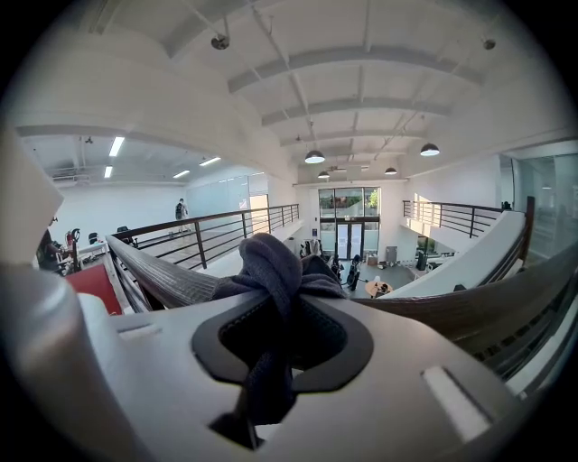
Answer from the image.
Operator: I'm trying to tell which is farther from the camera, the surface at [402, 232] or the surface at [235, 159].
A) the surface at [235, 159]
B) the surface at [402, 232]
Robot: B) the surface at [402, 232]
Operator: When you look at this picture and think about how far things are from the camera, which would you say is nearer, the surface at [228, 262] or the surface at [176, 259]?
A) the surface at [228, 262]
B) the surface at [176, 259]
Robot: B) the surface at [176, 259]
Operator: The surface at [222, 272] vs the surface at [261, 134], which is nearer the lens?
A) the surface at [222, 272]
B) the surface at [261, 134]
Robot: A) the surface at [222, 272]
